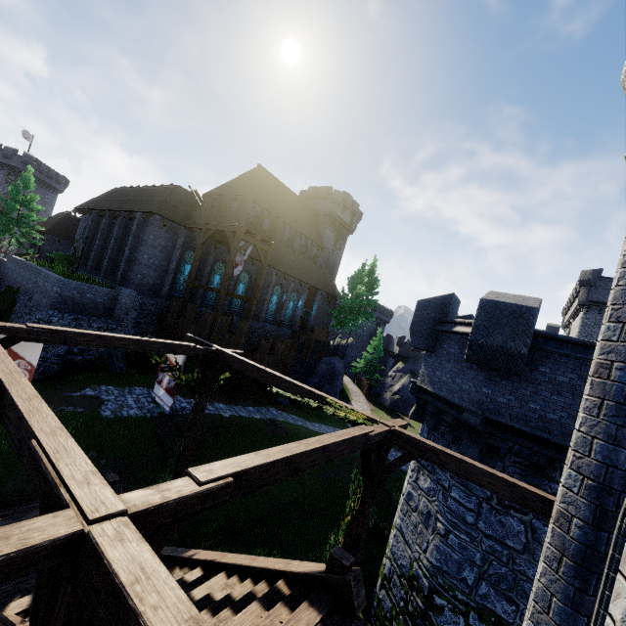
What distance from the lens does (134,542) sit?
79.3 inches

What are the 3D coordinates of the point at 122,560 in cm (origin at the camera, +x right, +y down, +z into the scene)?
(-113, 148, 186)

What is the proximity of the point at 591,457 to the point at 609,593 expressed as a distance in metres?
1.31

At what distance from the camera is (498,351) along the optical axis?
27.0 ft

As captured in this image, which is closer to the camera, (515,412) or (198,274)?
(515,412)

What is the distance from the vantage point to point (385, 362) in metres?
66.0

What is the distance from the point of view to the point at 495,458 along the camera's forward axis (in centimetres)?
849

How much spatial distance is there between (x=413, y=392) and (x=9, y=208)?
39.6m

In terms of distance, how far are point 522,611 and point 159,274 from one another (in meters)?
25.5

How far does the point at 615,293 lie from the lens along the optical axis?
4.07m

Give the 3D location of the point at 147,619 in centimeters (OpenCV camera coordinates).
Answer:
(-84, 155, 159)

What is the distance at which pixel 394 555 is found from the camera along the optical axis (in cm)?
1092

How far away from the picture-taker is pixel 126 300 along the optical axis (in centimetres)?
2131

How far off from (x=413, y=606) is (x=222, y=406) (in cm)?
1404

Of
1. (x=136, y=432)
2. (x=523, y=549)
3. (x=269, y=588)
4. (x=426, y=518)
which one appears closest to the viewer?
(x=269, y=588)

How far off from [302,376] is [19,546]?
37.4 metres

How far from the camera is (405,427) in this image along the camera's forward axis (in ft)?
25.1

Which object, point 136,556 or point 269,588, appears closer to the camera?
point 136,556

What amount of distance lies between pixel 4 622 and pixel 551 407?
977 cm

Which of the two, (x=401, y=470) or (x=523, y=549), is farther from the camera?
(x=401, y=470)

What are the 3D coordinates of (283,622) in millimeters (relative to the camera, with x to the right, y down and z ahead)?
(-449, 4659, 4711)

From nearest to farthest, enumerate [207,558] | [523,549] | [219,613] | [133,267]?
[219,613]
[207,558]
[523,549]
[133,267]

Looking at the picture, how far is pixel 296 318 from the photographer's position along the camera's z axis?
124ft
